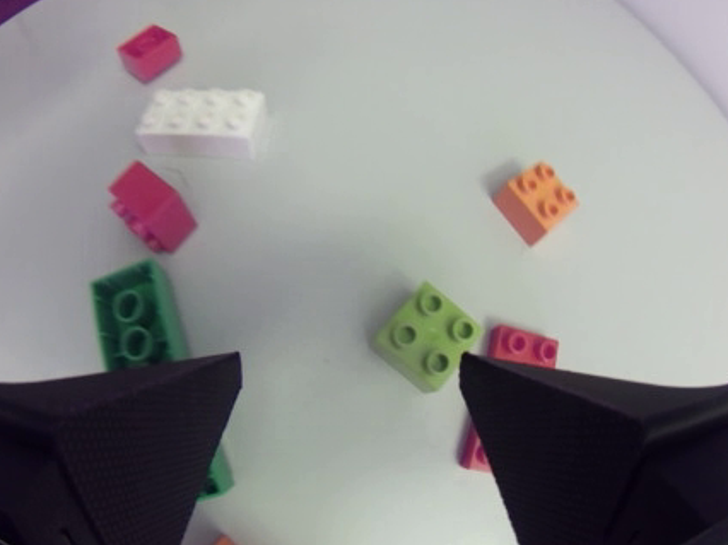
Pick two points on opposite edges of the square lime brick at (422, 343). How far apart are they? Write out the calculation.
Real span ≈ 3.3 cm
Endpoints: (399, 370), (456, 306)
Span in pixels = √((456 − 399)² + (370 − 306)²) = 86 px
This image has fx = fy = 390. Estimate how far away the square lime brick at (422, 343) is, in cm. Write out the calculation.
Distance = focal length × real span / span in pixels = 390 × 3.3 / 86 = 15.0 cm
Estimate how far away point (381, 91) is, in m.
0.215
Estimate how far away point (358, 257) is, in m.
0.174
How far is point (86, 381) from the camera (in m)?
0.061
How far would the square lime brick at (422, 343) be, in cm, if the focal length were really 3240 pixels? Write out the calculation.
Distance = focal length × real span / span in pixels = 3240 × 3.3 / 86 = 124.3 cm
